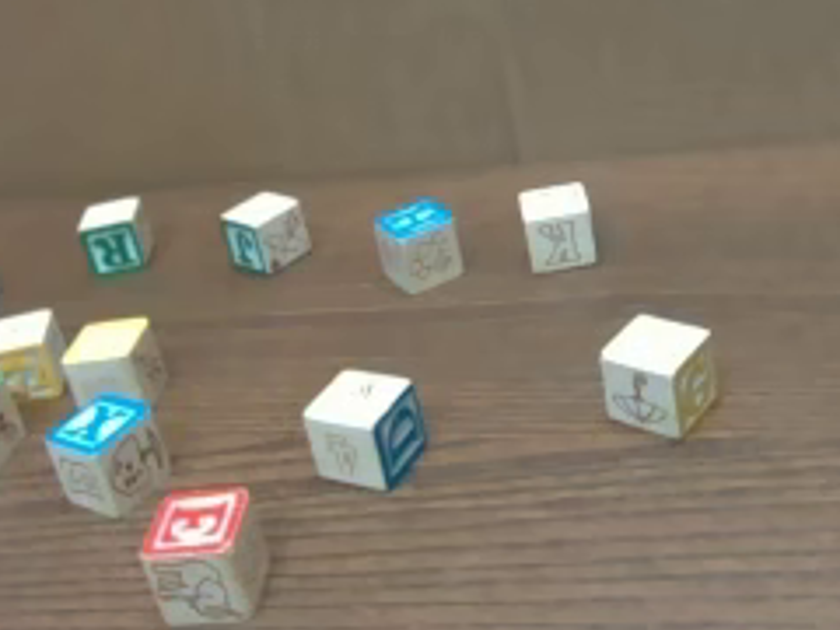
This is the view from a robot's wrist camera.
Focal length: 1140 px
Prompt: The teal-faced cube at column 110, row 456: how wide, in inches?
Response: 1.6 in.

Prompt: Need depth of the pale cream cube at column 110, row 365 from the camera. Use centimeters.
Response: 47.0 cm.

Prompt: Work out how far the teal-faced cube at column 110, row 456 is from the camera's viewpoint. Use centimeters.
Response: 41.1 cm.

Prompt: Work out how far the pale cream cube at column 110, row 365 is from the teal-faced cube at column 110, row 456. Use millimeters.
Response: 67 mm.

